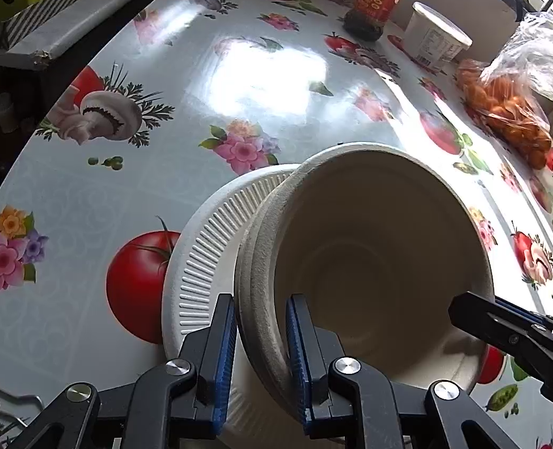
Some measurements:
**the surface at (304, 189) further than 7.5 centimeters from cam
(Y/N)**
Y

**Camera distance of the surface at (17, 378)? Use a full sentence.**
Along the camera's viewing axis, the surface at (17, 378) is 11.7 centimeters out.

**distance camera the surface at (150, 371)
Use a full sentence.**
The surface at (150, 371) lies at roughly 7.5 centimeters from the camera.

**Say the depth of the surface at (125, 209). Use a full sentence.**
The surface at (125, 209) has a depth from the camera of 18.6 centimeters.

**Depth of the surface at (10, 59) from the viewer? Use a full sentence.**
The z-distance from the camera to the surface at (10, 59) is 22.9 centimeters.

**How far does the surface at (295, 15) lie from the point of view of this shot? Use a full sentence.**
The surface at (295, 15) lies at roughly 41.1 centimeters from the camera.

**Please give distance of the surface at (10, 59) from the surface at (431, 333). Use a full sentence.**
In the real scene, the surface at (10, 59) and the surface at (431, 333) are separated by 44.6 centimeters, point to point.

